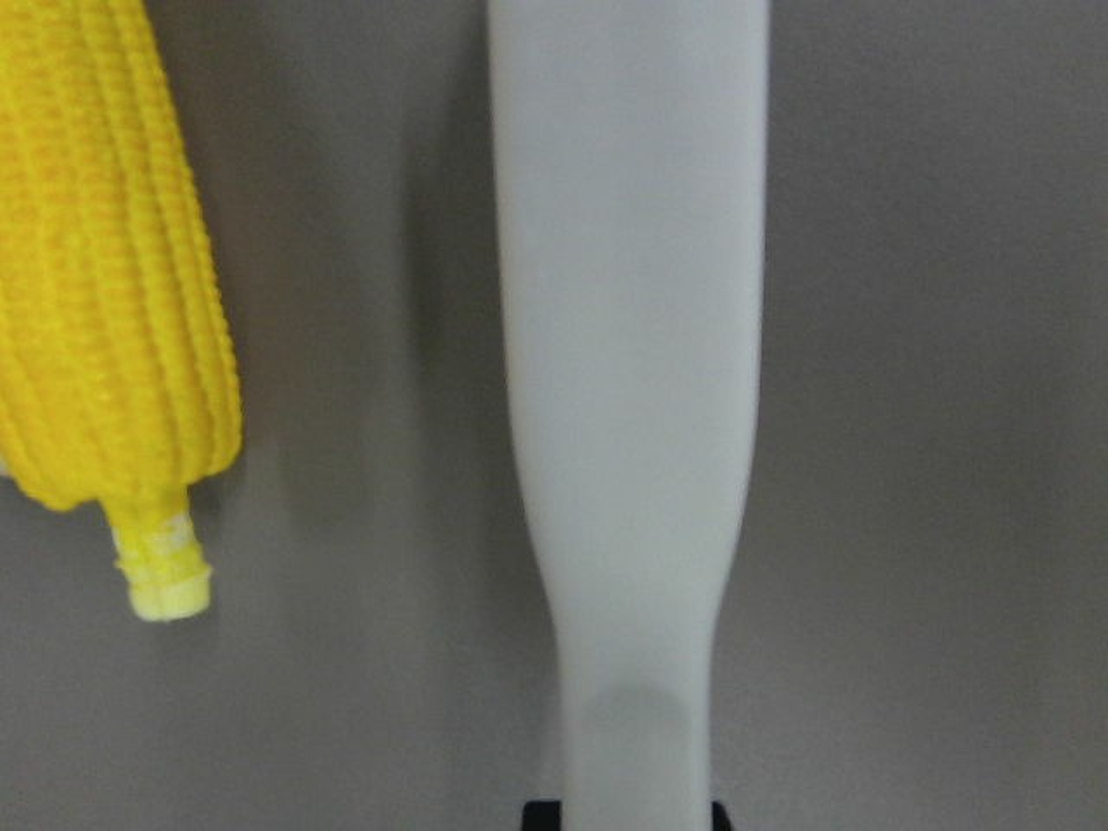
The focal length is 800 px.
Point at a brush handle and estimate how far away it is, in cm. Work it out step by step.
Position in the image: (632, 345)
Opposite edges: (511, 415), (757, 415)
Size in pixels = 757 - 511 = 246 px
Actual size: about 4.4 cm
Distance = focal length * actual size / size in pixels = 800 * 4.4 / 246 = 14.3 cm
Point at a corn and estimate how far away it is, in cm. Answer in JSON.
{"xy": [113, 258], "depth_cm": 17.1}
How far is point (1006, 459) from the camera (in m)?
0.20
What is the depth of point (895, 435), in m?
0.20
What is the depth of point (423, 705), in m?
0.22
